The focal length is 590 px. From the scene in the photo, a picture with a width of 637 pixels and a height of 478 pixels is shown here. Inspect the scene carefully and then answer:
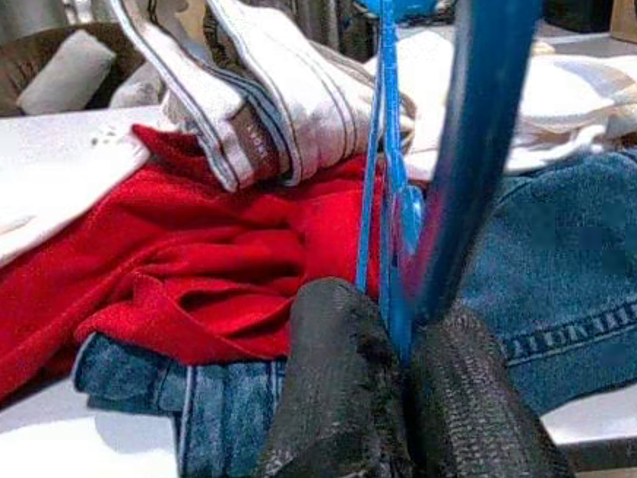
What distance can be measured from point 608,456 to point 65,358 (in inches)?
9.39

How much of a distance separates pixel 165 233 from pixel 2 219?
85mm

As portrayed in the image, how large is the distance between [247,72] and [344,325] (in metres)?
0.21

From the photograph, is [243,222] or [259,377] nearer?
[259,377]

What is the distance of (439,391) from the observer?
0.07m

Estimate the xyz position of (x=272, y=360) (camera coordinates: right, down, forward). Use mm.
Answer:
(-18, 48, 232)

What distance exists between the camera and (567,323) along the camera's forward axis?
247 mm

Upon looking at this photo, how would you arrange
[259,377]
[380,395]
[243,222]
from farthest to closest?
[243,222] > [259,377] > [380,395]

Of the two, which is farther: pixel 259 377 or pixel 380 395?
pixel 259 377

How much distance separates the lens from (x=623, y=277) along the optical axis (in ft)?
0.82

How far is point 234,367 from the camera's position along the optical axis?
22.9 centimetres

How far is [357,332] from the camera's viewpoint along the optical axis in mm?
72

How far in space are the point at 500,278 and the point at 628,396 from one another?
2.85 inches

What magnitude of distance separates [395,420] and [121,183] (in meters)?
0.25

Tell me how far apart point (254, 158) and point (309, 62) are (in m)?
0.05

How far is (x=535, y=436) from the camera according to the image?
0.06 meters

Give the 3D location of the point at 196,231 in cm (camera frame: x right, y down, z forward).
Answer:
(-5.7, -0.3, 27.9)

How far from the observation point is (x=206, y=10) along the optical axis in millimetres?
263

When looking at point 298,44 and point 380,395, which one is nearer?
point 380,395

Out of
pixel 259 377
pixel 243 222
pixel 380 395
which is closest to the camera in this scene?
pixel 380 395

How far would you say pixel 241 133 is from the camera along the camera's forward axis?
0.25 m

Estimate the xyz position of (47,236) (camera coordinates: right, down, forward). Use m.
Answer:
(-0.128, -0.001, 0.284)

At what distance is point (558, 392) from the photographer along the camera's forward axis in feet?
0.79
